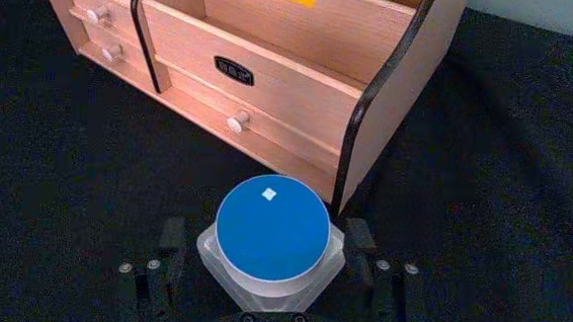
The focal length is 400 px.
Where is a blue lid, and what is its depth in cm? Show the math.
Position in the image: (272, 225)
Edges: (217, 228), (329, 228)
Size in the image = 329 - 217 = 112 px
Physical size ≈ 5.0 cm
Distance from the camera = focal length × physical size / size in the image = 400 × 5.0 / 112 = 17.9 cm
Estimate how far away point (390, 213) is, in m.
0.243
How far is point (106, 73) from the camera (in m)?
0.349
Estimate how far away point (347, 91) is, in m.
0.192
